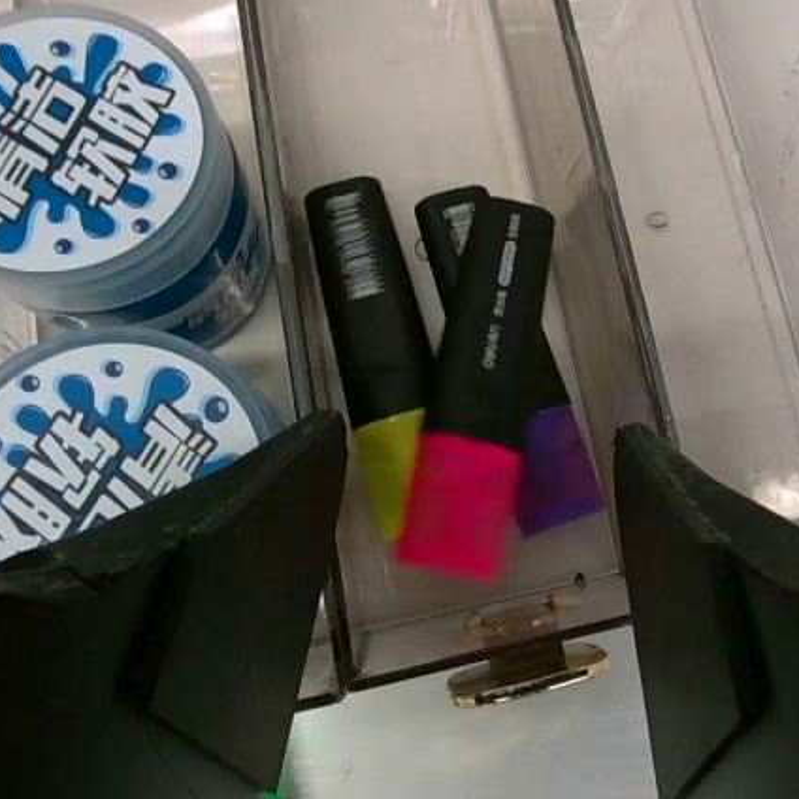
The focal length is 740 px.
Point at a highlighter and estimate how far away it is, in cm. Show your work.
Location: (381, 345)
Edge pixels: (337, 366), (428, 347)
Span in pixels = sqrt((428 - 337)**2 + (366 - 347)**2) = 93 px
True span ~ 2.6 cm
Depth = focal length * true span / span in pixels = 740 * 2.6 / 93 = 20.7 cm
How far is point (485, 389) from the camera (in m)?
0.19
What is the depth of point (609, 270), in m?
0.19
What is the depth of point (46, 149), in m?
0.15
